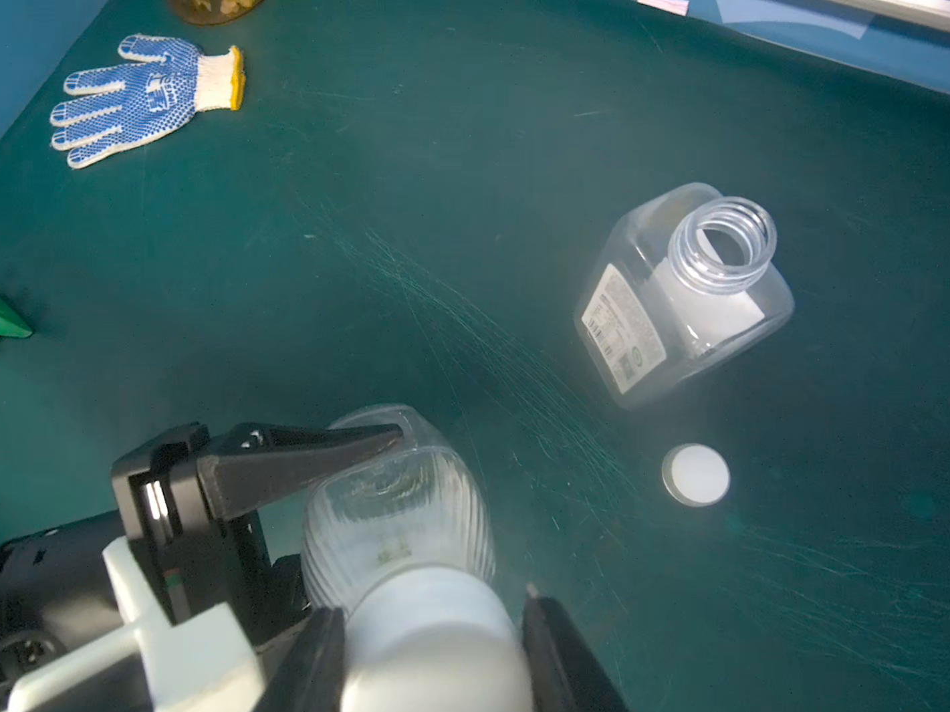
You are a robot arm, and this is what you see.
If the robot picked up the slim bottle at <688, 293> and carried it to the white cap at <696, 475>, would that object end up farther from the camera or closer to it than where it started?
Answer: Farther.
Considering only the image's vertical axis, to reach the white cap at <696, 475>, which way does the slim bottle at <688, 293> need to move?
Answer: Down.
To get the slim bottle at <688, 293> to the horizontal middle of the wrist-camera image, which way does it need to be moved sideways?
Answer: Left.
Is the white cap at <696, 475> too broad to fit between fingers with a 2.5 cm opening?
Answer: Yes.
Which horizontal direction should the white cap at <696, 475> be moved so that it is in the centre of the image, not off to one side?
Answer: Left.
